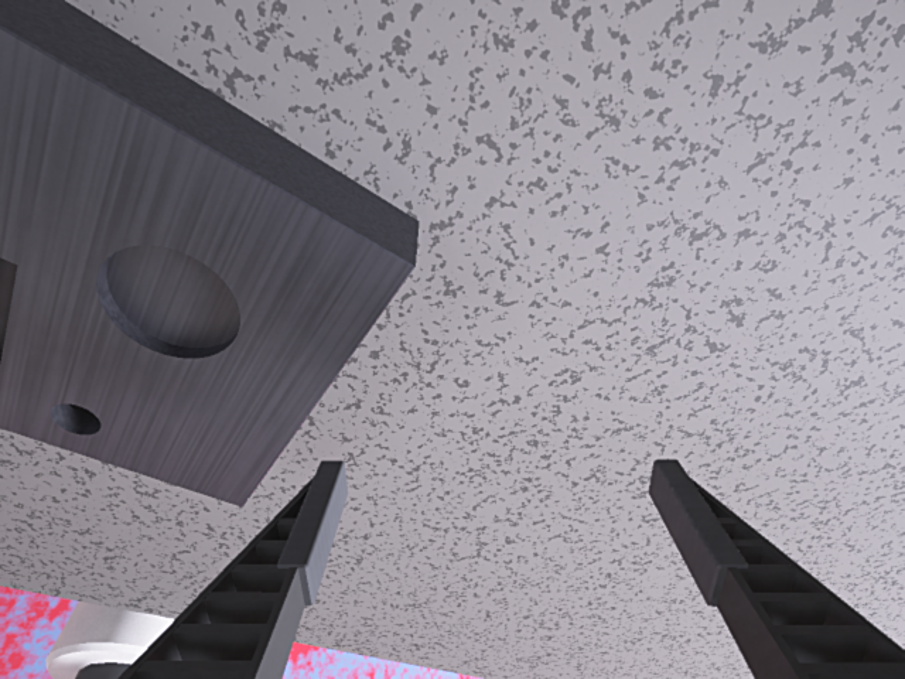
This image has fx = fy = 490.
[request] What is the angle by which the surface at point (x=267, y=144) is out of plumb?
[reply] Around 0 deg
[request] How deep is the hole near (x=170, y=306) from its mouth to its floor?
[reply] Around 5 millimeters
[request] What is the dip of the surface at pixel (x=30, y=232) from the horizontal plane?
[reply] Around 0 deg
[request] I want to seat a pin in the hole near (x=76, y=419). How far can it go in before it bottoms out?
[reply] Around 7 millimeters
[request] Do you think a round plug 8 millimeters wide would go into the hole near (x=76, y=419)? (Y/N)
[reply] Y
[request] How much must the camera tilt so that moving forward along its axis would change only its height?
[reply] Around 37 deg
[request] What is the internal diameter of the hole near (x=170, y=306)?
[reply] Around 35 millimeters
